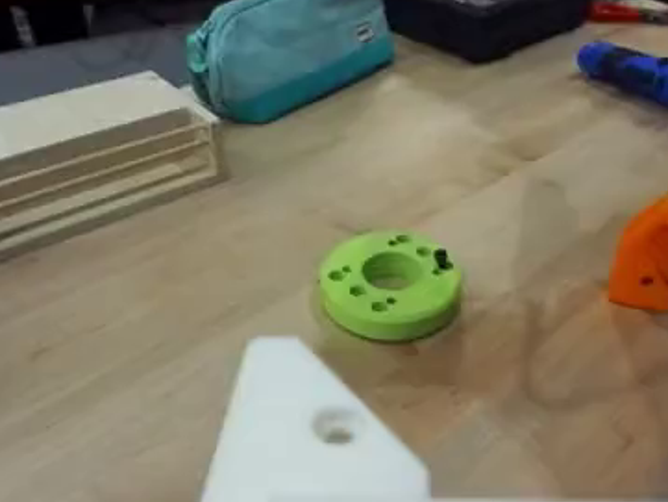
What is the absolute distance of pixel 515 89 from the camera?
67.9cm

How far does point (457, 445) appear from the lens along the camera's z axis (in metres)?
0.34

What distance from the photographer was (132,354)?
1.306ft

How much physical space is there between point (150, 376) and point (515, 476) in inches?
7.97

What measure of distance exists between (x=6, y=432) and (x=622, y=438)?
313mm

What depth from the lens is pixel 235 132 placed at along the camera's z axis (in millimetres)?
609

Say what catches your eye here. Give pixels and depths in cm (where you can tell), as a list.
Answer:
- teal pouch [284,37]: 62.0 cm
- flat green ring [391,282]
- blue screwdriver [643,76]: 64.3 cm
- bare white holder [309,462]: 10.4 cm

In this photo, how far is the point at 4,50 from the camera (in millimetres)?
2564

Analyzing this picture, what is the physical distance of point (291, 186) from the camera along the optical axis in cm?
53.8

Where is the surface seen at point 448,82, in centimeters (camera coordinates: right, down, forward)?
(12.0, -17.5, 69.5)

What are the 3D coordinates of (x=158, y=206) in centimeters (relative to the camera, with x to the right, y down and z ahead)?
(-12.7, -3.2, 52.0)

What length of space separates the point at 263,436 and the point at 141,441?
10.28 inches

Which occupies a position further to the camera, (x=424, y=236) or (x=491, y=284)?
(x=424, y=236)

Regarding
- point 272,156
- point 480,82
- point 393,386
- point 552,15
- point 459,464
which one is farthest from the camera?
point 552,15

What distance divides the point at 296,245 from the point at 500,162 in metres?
0.20

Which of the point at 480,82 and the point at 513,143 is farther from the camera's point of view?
the point at 480,82

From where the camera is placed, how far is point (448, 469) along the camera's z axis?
0.33 m

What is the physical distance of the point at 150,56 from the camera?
1.54m
